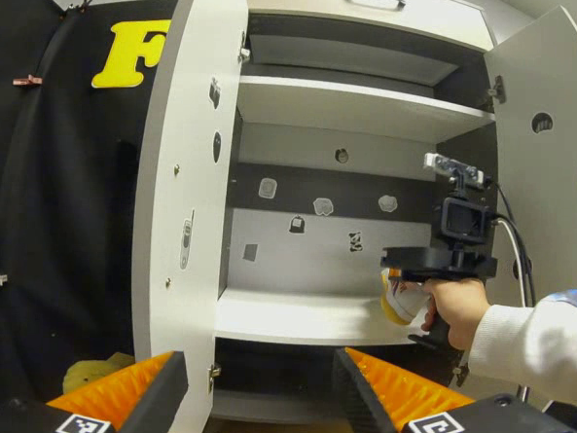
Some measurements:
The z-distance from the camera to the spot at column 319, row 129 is 729 mm.
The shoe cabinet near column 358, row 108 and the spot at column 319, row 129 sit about 193 mm from each other.
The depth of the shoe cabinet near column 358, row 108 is 544 mm.
